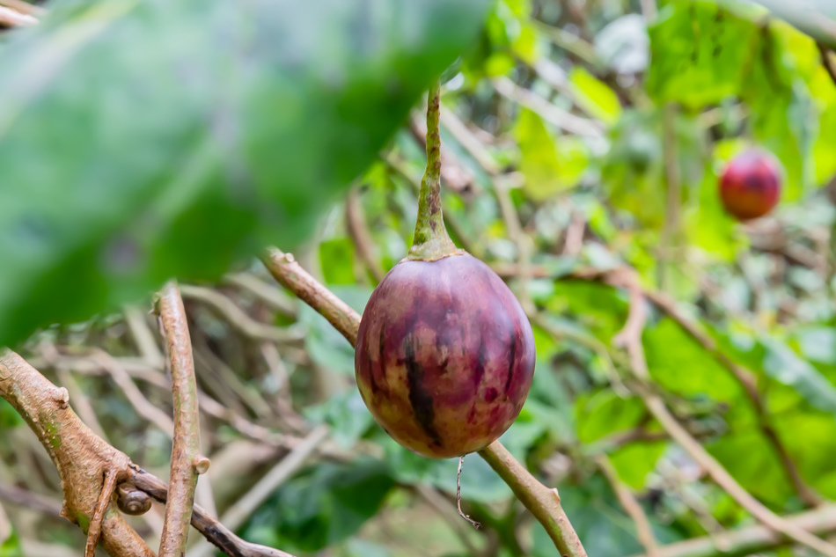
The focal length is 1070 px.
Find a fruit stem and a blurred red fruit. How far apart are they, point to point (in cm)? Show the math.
Fruit stem: at (431, 194), depth ≈ 31.3 cm
Blurred red fruit: at (751, 185), depth ≈ 73.8 cm
Offset across the image ≈ 22.8 cm
Depth offset = 73.8 − 31.3 = 42.5 cm
Straight-line distance = √(offset across the image² + depth offset²) = √(22.8² + 42.5²) = 48.2 cm
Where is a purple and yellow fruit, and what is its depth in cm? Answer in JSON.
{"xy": [443, 338], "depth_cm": 30.6}
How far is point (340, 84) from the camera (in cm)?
25.3
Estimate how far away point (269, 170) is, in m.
0.250
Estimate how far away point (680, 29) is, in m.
0.498
